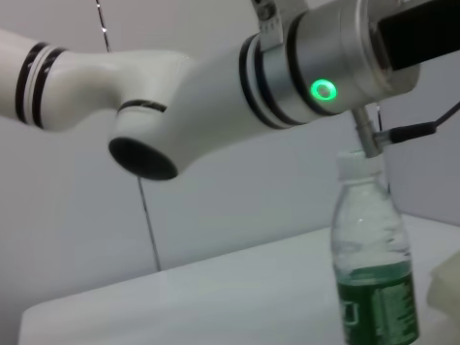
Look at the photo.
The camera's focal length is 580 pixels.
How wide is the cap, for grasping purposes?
2 cm
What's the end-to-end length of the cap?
3 cm
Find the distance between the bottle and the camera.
43 cm
